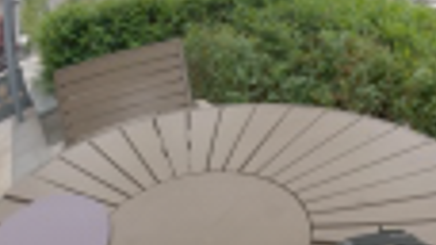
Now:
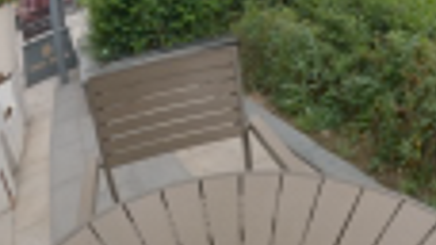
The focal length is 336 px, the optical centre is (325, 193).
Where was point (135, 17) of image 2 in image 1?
[84, 47]
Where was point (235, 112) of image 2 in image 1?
[183, 98]
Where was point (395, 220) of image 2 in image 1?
[321, 120]
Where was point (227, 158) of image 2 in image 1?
hidden
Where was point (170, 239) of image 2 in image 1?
[128, 150]
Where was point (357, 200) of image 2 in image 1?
[287, 114]
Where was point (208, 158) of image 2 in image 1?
hidden
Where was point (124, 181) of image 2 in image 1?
hidden
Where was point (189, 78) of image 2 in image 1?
[141, 68]
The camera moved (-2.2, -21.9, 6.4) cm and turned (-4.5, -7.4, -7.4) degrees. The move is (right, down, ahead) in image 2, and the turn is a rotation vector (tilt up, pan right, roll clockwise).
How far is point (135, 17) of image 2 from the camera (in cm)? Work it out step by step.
Same point in image 1: (84, 47)
Lens distortion: too large to triangulate
Depth ≈ 244.8 cm
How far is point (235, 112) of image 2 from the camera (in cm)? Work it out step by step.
Same point in image 1: (183, 98)
Lens distortion: too large to triangulate
Depth ≈ 100.3 cm
